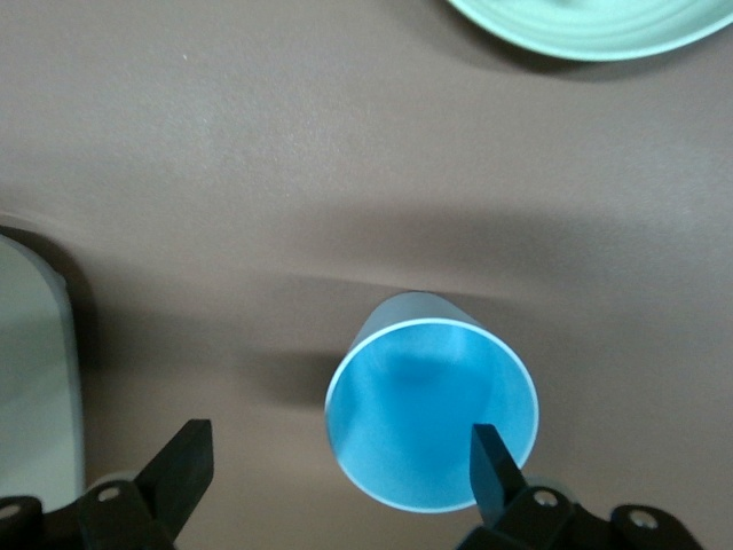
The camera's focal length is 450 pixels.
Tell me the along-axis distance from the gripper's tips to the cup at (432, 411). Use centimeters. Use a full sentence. Counting only the direction the gripper points, the cup at (432, 411) is ahead of the jaw tips by 5.6 cm.
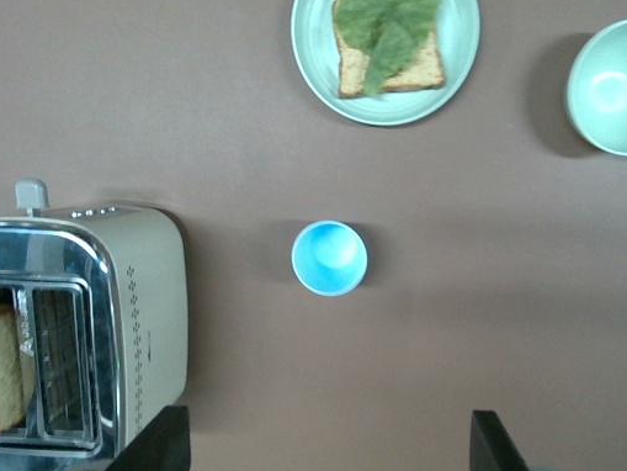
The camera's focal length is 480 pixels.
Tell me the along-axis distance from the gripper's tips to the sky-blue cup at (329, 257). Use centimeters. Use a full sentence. Counting only the direction the gripper points, the sky-blue cup at (329, 257) is ahead of the jaw tips by 40.7 cm.
